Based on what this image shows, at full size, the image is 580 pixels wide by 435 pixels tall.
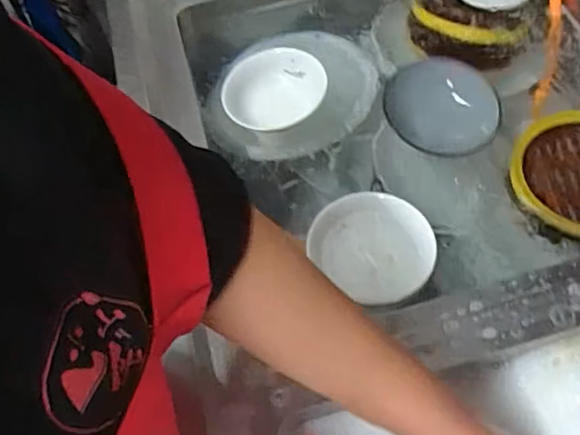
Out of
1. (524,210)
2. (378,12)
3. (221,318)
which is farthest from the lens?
(378,12)

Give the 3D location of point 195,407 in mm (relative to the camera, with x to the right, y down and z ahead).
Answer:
(-80, 161, 495)

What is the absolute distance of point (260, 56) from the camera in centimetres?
76.5

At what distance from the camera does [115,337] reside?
0.278 m

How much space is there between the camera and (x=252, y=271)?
39.5 cm

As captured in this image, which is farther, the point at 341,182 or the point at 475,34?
the point at 475,34

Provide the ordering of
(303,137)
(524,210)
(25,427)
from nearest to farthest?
(25,427) < (524,210) < (303,137)

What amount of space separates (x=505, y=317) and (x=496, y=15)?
0.451m

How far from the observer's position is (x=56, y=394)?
244 millimetres

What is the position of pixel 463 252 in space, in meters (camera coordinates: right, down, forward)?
(0.180, 0.036, 0.606)

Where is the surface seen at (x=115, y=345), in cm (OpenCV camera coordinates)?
(-8.3, 6.1, 27.8)

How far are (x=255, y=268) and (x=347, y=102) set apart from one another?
42.5 centimetres

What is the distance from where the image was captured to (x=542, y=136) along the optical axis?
697 millimetres

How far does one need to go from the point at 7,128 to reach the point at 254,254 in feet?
0.647

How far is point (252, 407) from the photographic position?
515 millimetres

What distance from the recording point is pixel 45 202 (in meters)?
0.238

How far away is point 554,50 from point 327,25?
0.298 meters

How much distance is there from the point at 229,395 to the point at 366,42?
51.6 centimetres

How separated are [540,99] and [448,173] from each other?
18.5 centimetres

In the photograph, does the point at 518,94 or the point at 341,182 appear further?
the point at 518,94

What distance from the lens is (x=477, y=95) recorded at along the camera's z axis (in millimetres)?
687

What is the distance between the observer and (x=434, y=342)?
52.2 cm

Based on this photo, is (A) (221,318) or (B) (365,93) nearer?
(A) (221,318)
